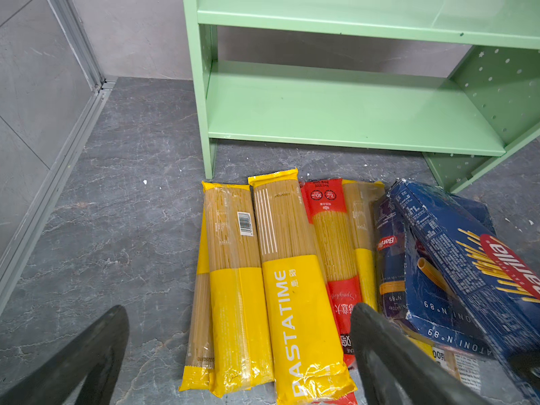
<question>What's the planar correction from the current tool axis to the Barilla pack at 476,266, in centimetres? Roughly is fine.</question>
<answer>Right: 26 cm / down: 9 cm</answer>
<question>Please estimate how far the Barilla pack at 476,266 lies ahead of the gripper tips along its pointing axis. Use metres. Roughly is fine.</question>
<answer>0.12 m</answer>
